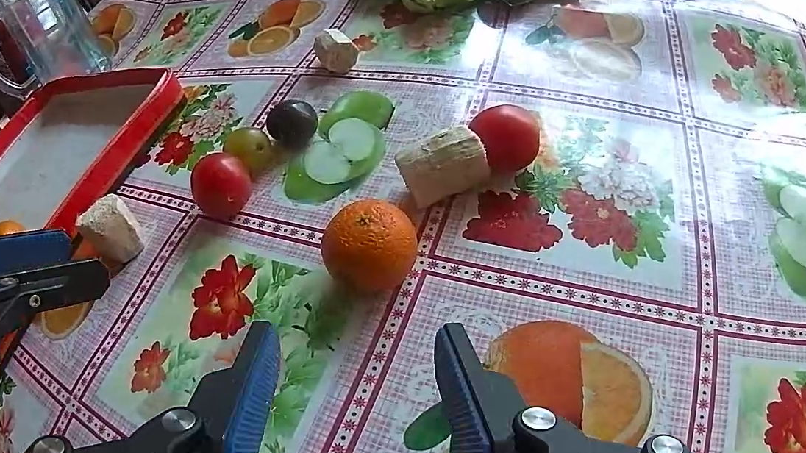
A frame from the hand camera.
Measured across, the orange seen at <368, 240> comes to 1.4 inches.
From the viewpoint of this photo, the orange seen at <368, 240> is 6.3 inches away.
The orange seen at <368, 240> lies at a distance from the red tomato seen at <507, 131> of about 3.2 inches.
